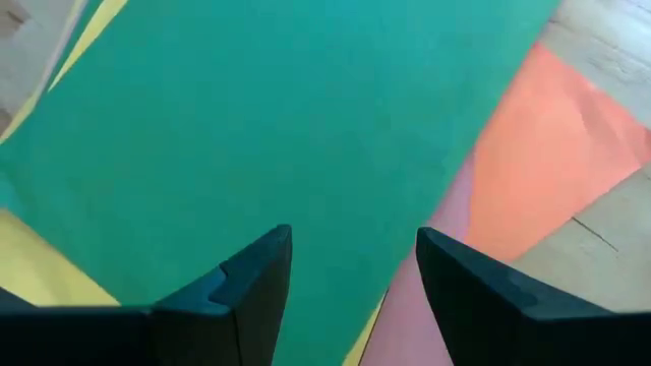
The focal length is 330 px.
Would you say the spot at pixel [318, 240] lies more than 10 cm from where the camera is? Yes.
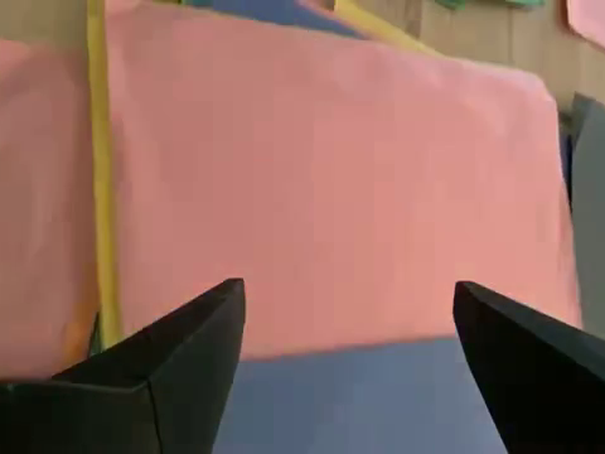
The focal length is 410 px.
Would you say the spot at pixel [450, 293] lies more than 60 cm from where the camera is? No.
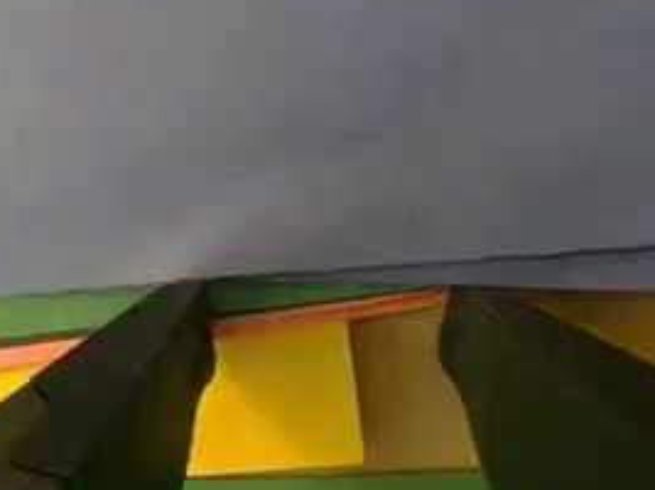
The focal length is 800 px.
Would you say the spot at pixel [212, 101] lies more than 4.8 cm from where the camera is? Yes.
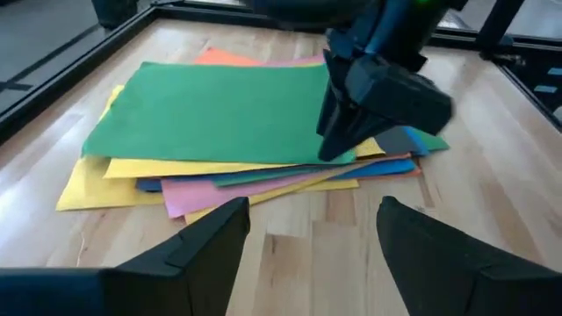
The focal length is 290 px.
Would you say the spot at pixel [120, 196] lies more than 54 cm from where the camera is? No.
